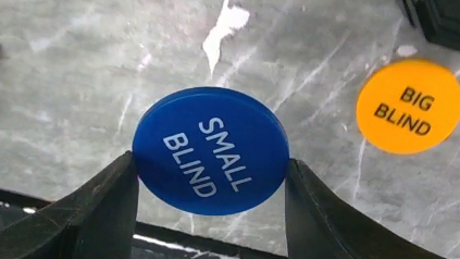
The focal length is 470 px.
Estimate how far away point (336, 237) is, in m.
0.083
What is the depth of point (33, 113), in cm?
24.5
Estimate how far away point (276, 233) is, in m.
0.266
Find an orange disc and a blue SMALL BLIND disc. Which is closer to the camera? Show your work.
Orange disc: pixel (411, 99), depth ≈ 21.9 cm
Blue SMALL BLIND disc: pixel (209, 148), depth ≈ 14.1 cm
Compare the depths: 14.1 < 21.9
Answer: blue SMALL BLIND disc
